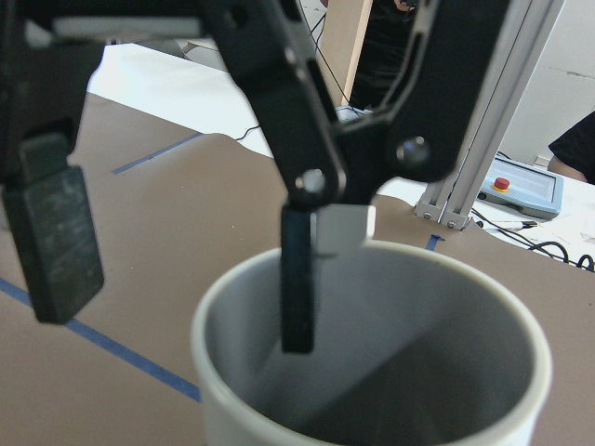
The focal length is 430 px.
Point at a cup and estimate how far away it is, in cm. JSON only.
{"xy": [429, 355], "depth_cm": 14.0}
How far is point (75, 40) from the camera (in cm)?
10.7
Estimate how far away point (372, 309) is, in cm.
14.7
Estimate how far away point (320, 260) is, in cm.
12.8
